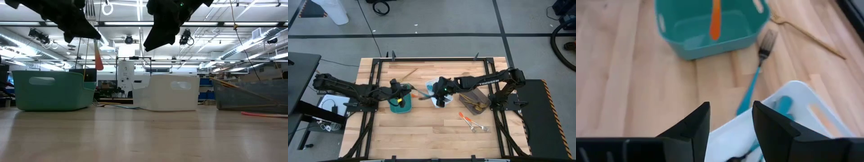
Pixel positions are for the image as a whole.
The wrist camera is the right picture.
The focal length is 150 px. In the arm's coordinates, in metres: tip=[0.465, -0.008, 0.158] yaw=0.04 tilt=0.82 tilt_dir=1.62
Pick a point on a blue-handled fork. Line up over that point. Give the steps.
Blue-handled fork: pixel (755, 79)
Going straight down, the gripper lands at: (726, 133)
Error right in the picture ~ 0.060 m
Error up in the picture ~ 0.105 m
Picture right, in the arm's axes = (cos(yaw), sin(yaw)) = (cos(0.04), sin(0.04)) = (0.999, 0.040)
Picture up, in the arm's axes = (-sin(yaw), cos(yaw)) = (-0.040, 0.999)
Move = error right * picture right + error up * picture up = 0.060 * (0.999, 0.040) + 0.105 * (-0.040, 0.999) = (0.056, 0.107) m
Goal = tip + move = (0.465, -0.008) + (0.056, 0.107) = (0.521, 0.099) m
Length of the move = sqrt(0.056**2 + 0.107**2) = 0.121 m
Lined up already (within 0.02 m)? 0.121 >= 0.02, so no
